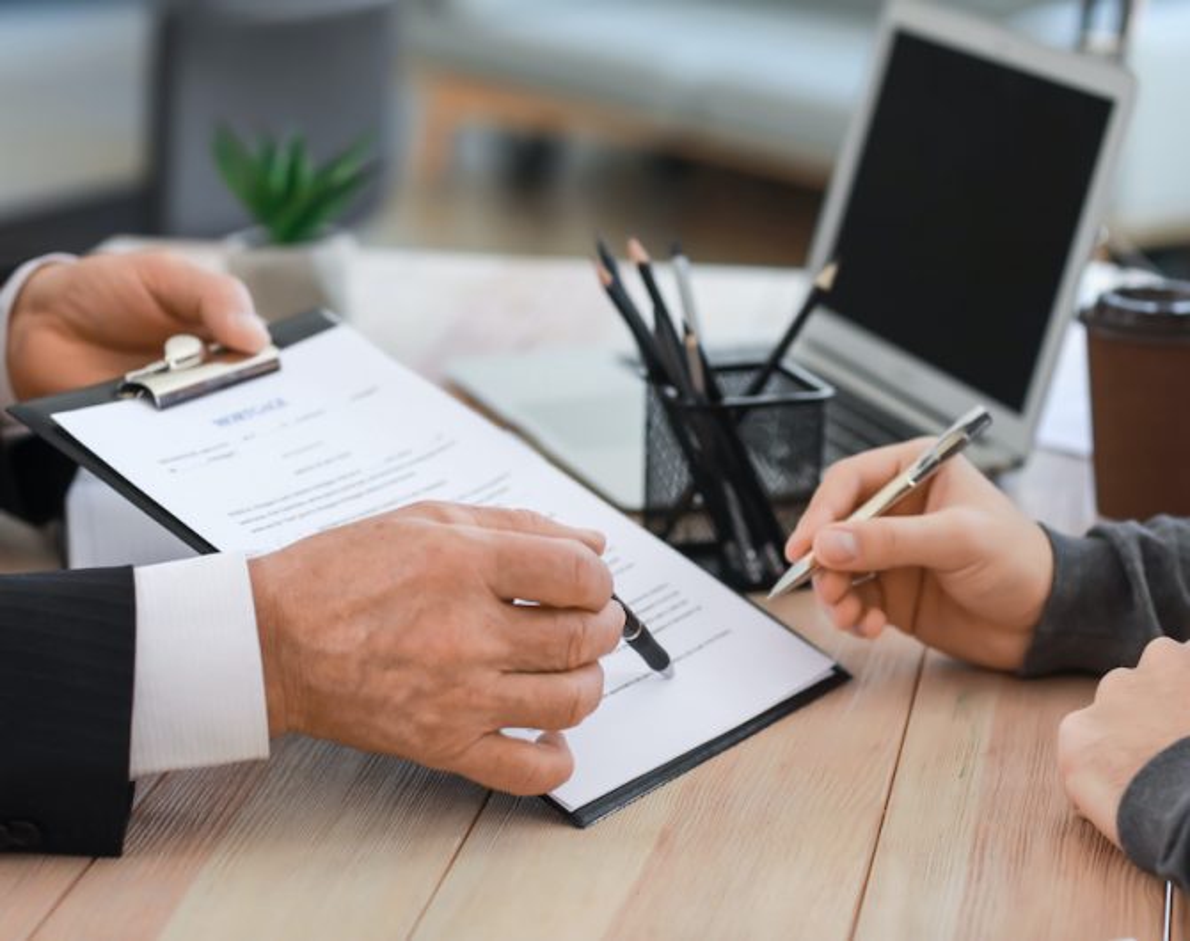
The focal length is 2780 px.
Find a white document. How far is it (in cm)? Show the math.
Position in the image: (450, 455)
Edge pixels: (66, 412), (791, 695)
Size in pixels = √((791 - 66)² + (695 - 412)²) = 778 px
Physical size ≈ 35.9 cm
Distance = focal length · physical size / size in pixels = 2780 · 35.9 / 778 = 128.3 cm
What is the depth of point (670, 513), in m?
1.410
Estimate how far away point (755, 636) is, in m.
1.285
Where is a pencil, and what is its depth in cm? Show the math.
Position in the image: (718, 441)
Edge pixels: (633, 238), (775, 569)
Size in pixels = √((775 - 633)² + (569 - 238)²) = 360 px
Physical size ≈ 17.6 cm
Distance = focal length · physical size / size in pixels = 2780 · 17.6 / 360 = 135.9 cm
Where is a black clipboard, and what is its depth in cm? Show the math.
Position in the image: (109, 393)
Edge pixels: (70, 457), (336, 322)
Size in pixels = √((336 - 70)² + (457 - 322)²) = 298 px
Physical size ≈ 13.5 cm
Distance = focal length · physical size / size in pixels = 2780 · 13.5 / 298 = 125.9 cm
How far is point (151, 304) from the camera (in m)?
1.454
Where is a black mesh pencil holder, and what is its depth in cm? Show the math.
Position in the image: (766, 450)
Edge pixels: (665, 538), (807, 371)
Size in pixels = √((807 - 665)² + (538 - 371)²) = 219 px
Physical size ≈ 11.1 cm
Distance = focal length · physical size / size in pixels = 2780 · 11.1 / 219 = 140.9 cm
